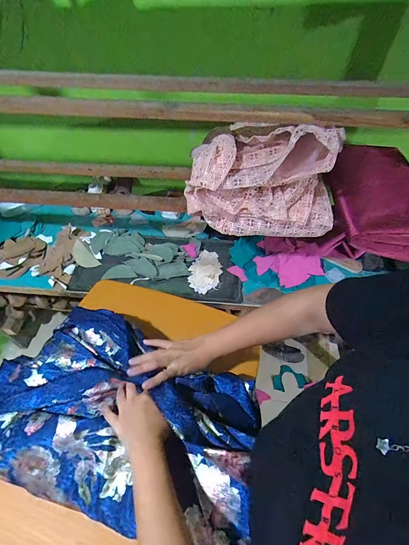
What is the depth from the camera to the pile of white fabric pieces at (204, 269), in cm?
90.2
